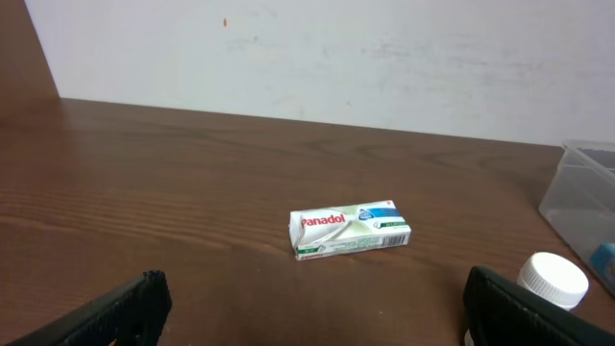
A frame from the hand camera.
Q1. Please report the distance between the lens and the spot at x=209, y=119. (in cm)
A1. 59.4 cm

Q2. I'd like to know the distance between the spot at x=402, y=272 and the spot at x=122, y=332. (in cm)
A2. 28.2 cm

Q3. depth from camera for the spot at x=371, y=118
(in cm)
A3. 59.7 cm

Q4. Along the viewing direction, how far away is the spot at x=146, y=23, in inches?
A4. 21.2 in

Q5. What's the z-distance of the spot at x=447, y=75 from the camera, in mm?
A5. 541 mm

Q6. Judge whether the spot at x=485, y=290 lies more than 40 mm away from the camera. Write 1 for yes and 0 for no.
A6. 1

